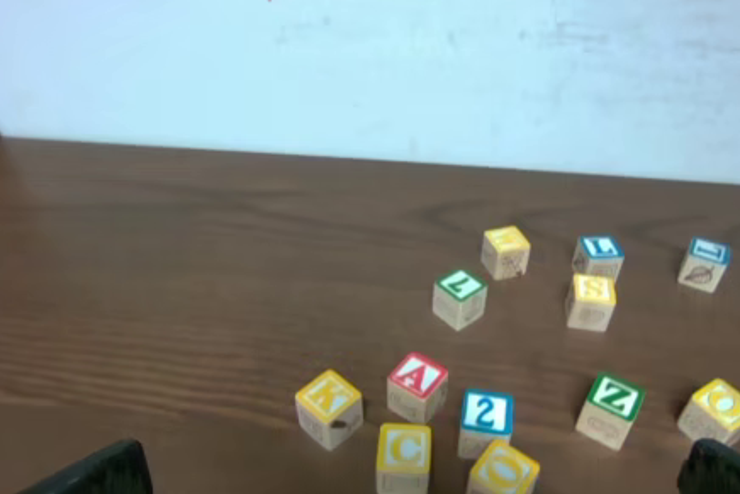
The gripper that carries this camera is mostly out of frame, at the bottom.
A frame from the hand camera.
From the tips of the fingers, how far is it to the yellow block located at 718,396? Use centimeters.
About 31.7 centimeters.
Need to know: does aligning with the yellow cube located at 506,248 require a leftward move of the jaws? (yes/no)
No.
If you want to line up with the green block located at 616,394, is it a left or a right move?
Right.
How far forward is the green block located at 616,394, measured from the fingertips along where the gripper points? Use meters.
About 0.205 meters.
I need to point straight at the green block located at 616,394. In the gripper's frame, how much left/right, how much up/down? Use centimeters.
Right 12.8 centimeters; down 14.4 centimeters.
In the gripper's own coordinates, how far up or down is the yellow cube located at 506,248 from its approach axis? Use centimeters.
Down 10.6 centimeters.
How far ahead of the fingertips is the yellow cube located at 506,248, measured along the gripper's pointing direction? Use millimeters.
About 345 millimeters.
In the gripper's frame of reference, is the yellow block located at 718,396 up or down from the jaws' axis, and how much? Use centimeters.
Down 14.6 centimeters.
